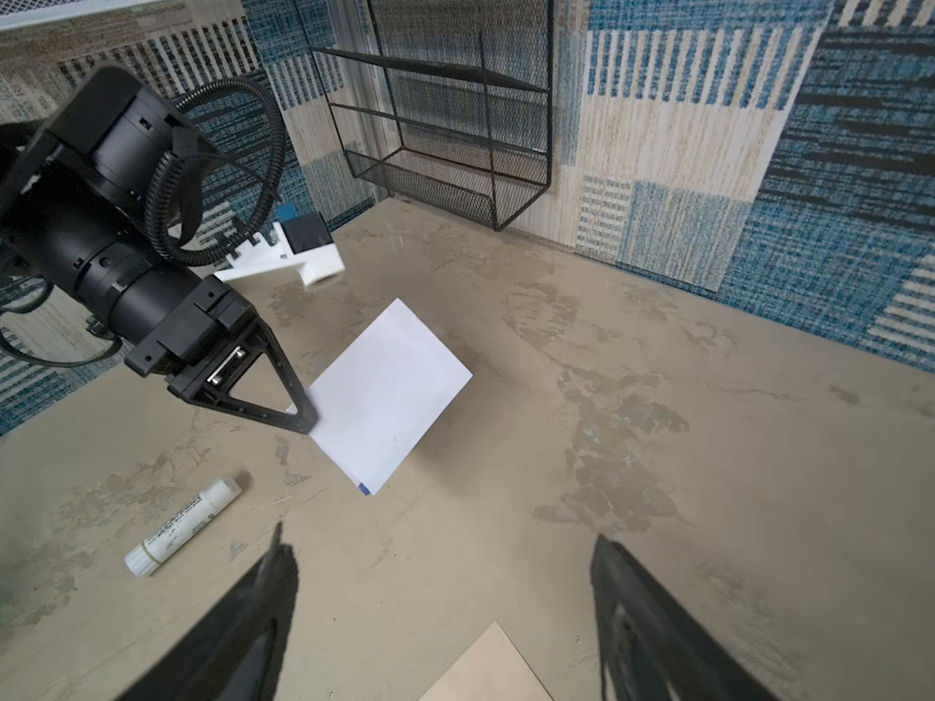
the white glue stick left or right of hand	Left.
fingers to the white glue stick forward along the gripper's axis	7.5in.
